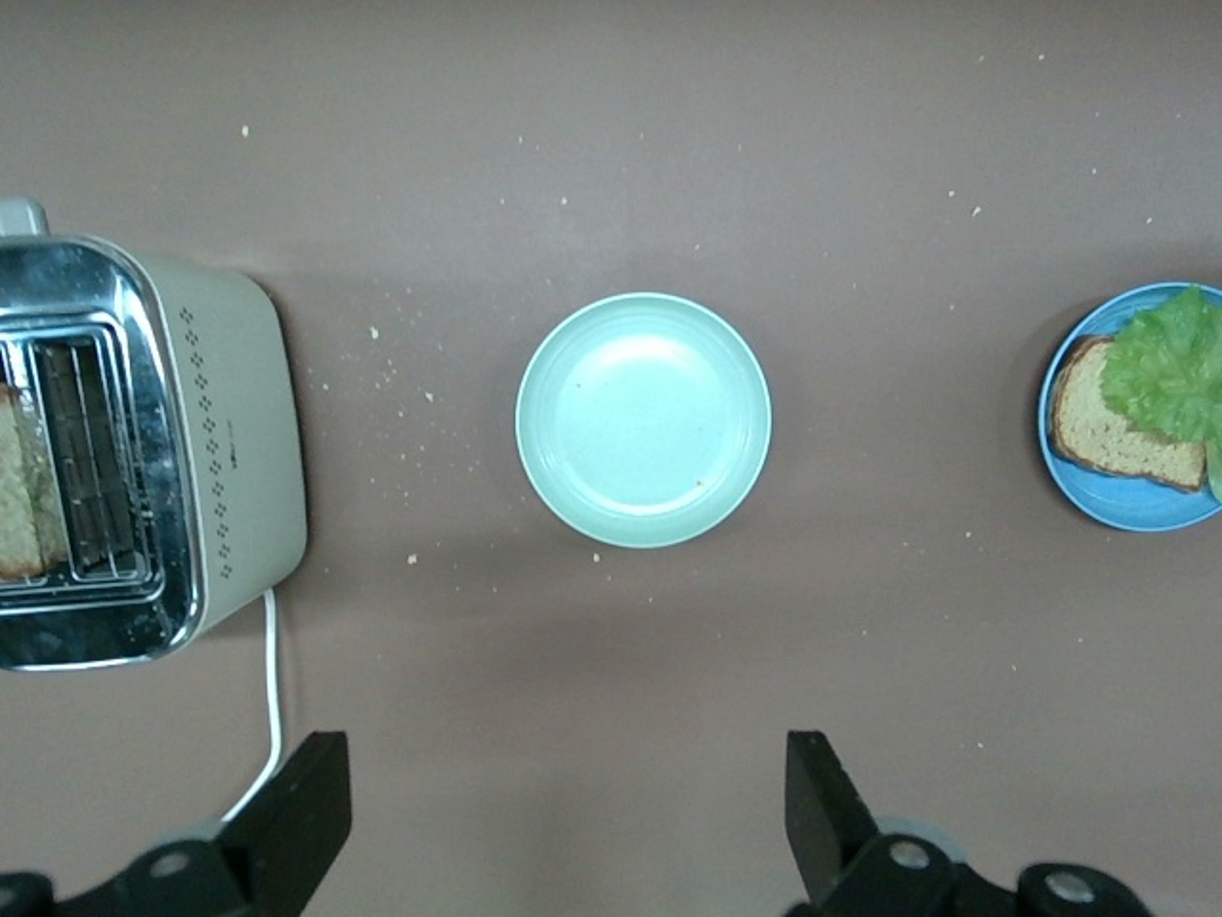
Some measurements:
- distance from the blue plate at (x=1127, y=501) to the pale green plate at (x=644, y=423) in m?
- 0.404 m.
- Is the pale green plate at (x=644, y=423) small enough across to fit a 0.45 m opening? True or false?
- True.
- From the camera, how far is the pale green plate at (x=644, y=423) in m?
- 0.594 m.
